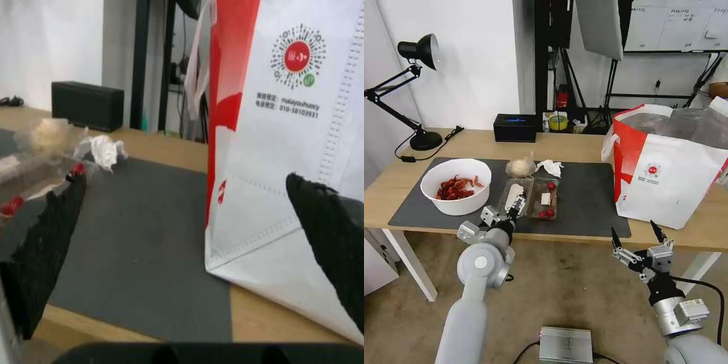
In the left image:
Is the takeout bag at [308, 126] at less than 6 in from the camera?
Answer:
Nope.
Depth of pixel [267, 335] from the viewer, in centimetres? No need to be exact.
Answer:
24 cm.
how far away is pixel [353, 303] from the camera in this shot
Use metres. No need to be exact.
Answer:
0.09 m.
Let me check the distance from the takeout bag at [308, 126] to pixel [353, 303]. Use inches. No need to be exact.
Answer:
7 in.
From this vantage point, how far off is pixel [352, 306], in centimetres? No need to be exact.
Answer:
9 cm.
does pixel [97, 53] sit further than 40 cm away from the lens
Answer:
Yep.
